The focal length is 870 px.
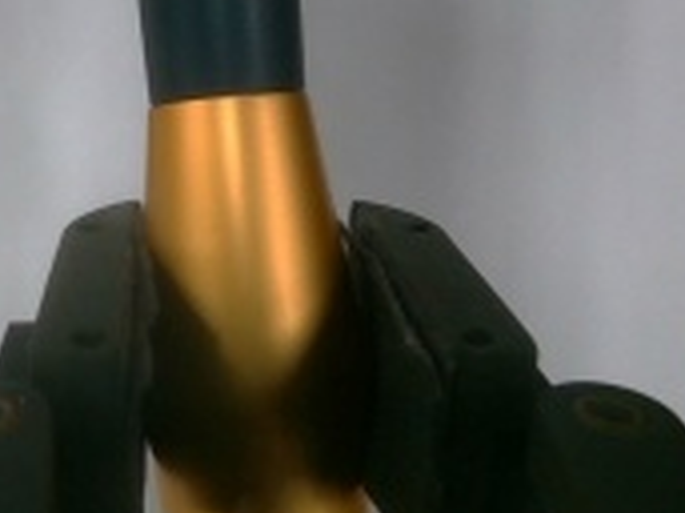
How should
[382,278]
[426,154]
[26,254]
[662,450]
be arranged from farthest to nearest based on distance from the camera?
[426,154] > [26,254] > [382,278] > [662,450]

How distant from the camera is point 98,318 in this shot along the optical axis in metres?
0.067

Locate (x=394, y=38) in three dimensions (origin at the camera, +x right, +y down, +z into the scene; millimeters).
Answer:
(10, -46, 186)

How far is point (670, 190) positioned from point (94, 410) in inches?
6.55

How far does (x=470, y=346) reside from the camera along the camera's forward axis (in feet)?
0.218

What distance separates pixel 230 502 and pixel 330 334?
0.017 meters

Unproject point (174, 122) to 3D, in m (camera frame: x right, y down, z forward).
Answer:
(-0.015, -0.012, 0.077)

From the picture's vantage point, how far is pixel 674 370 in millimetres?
199

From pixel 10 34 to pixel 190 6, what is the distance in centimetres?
10.1

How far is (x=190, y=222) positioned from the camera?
0.252 ft

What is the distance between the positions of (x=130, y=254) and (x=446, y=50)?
12.6 cm

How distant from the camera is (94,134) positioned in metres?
0.164

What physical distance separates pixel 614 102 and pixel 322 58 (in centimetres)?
6.5

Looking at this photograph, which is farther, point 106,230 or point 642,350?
point 642,350

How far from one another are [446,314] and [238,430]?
20mm

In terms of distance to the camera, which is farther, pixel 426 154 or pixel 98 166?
pixel 426 154

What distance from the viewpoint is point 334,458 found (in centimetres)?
7.9

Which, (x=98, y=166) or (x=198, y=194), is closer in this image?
(x=198, y=194)

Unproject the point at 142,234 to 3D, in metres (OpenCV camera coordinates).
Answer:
(-0.019, -0.002, 0.082)

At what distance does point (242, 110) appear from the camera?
77 mm

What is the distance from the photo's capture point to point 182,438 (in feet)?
0.254

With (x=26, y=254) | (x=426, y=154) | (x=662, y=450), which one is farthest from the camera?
(x=426, y=154)

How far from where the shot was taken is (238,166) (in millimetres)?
76
